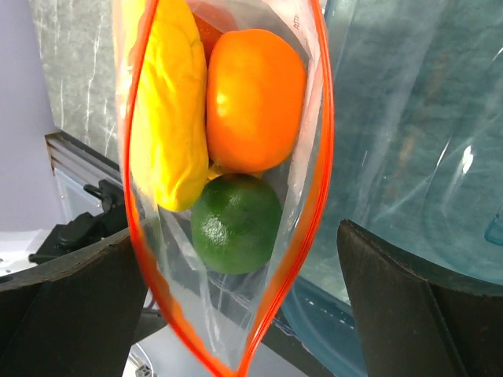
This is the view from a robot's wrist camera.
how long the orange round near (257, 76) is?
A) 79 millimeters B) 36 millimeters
A) 79 millimeters
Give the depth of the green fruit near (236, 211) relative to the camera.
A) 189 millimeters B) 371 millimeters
A) 189 millimeters
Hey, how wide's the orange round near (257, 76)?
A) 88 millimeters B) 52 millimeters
B) 52 millimeters
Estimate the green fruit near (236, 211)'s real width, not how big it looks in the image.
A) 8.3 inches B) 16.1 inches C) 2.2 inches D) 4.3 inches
C) 2.2 inches
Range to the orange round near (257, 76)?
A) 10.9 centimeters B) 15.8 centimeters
B) 15.8 centimeters
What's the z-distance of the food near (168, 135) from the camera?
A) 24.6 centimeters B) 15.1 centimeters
B) 15.1 centimeters
